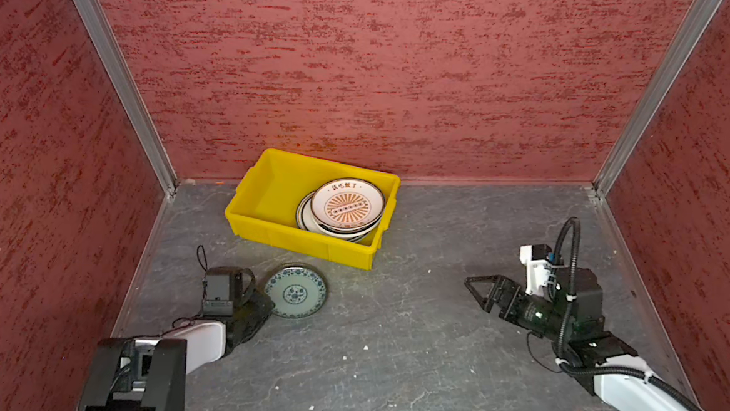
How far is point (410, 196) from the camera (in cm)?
123.5
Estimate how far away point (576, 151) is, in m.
1.213
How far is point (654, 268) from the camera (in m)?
1.074
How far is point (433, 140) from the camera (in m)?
1.172
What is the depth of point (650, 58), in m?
1.007
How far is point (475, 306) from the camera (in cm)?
101.1
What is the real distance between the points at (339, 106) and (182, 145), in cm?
43.9
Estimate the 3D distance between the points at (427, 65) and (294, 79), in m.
0.302
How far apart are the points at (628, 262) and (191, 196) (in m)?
1.157
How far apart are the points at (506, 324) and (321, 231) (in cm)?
46.6
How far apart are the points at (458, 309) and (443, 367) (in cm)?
14.2
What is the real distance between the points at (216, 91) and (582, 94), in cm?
86.5
